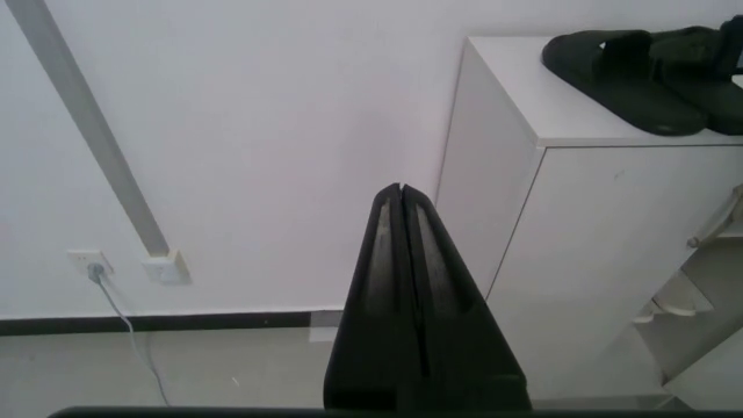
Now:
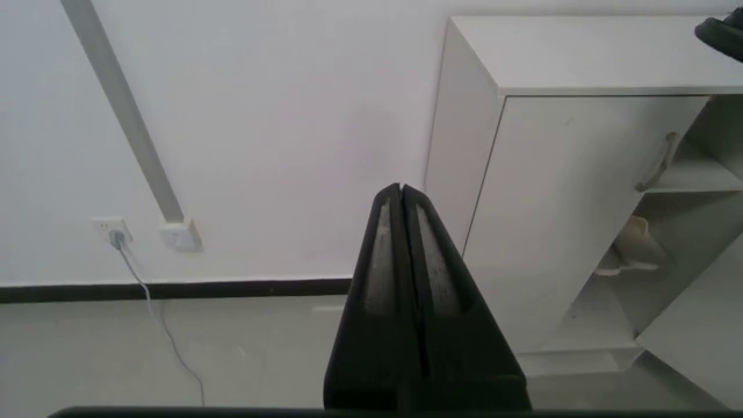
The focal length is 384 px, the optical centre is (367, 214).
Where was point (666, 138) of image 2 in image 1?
[734, 191]
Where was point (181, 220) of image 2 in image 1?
[166, 253]
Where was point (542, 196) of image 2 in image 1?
[579, 253]
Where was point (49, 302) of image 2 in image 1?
[24, 335]
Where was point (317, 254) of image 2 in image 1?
[315, 286]
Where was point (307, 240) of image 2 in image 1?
[304, 272]
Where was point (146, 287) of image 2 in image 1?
[128, 320]
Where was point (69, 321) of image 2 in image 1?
[45, 356]
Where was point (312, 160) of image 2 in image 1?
[310, 191]
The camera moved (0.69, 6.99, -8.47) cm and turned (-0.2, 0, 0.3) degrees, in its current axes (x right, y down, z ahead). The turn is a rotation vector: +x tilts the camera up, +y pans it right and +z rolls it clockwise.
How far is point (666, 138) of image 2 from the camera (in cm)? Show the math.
In image 1: (734, 191)
Lens distortion: small
Corrected for the turn = (734, 191) rotated by (0.2, 0, -0.3) degrees = (734, 188)
Disparity in x = 734 − 666 = 68 px
Pixels from centre = 734 − 367 = 367 px
Depth = (focal length × move right − pixels from centre × move ahead) ÷ disparity = (384 × 0.69 − 367 × (-8.47)) ÷ 68 = (264.96 − (-3108.49)) ÷ 68 = 3373.45 ÷ 68 = 49.6 cm
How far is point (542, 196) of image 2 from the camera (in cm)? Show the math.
In image 1: (579, 253)
Lens distortion: small
Corrected for the turn = (579, 253) rotated by (0.2, 0, -0.3) degrees = (579, 251)
Disparity in y = 251 − 196 = 55 px
Pixels from centre = 251 − 214 = 37 px
Depth = (focal length × move down − pixels from centre × move ahead) ÷ disparity = (384 × 6.99 − 37 × (-8.47)) ÷ 55 = (2684.16 − (-313.39)) ÷ 55 = 2997.55 ÷ 55 = 54.5 cm
